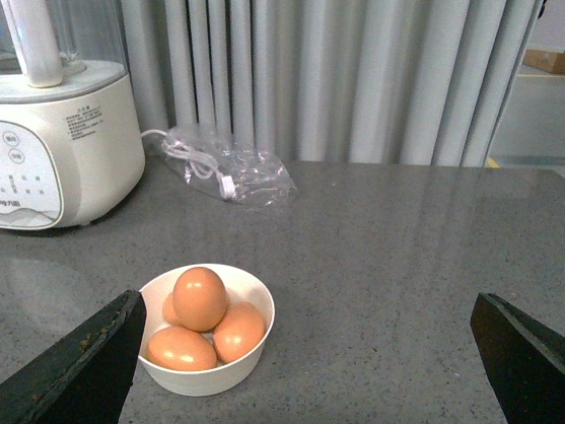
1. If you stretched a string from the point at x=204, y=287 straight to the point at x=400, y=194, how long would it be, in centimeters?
39.7 centimeters.
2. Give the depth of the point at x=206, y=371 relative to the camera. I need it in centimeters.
27.6 centimeters.
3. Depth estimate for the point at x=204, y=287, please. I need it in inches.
12.0 inches.
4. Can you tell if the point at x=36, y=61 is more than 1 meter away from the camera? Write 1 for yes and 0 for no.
0
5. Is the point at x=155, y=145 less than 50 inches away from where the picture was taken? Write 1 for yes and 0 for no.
1
